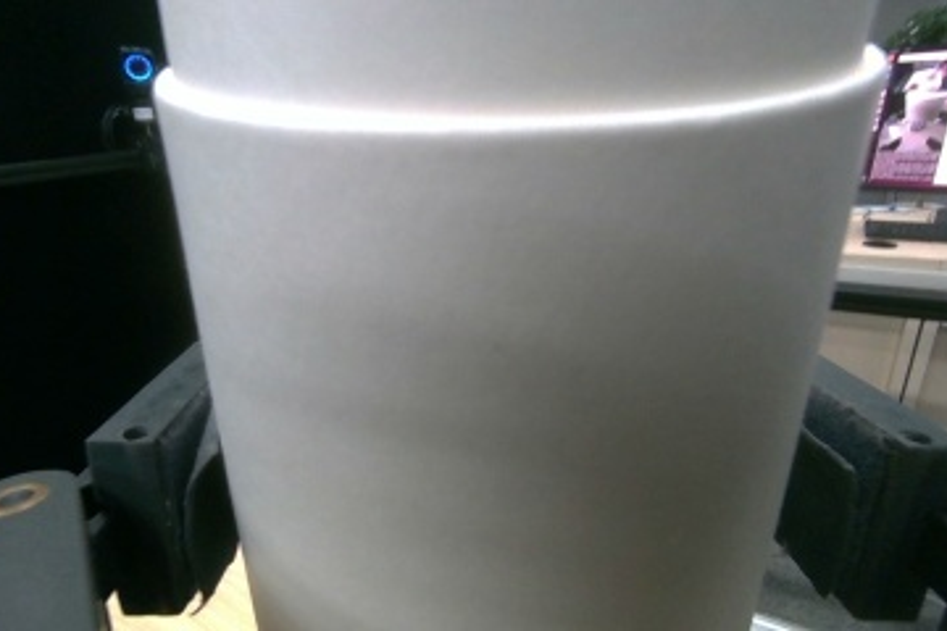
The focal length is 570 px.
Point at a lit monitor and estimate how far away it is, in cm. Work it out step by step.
Position in the image: (937, 119)
Edges: (928, 53), (928, 187)
Size in the image = 187 - 53 = 134 px
Physical size ≈ 34.4 cm
Depth = focal length × physical size / size in the image = 570 × 34.4 / 134 = 146.3 cm
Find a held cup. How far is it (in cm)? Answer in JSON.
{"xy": [511, 366], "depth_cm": 4.3}
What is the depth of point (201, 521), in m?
0.069
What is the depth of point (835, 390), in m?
0.073
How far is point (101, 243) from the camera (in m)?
1.085
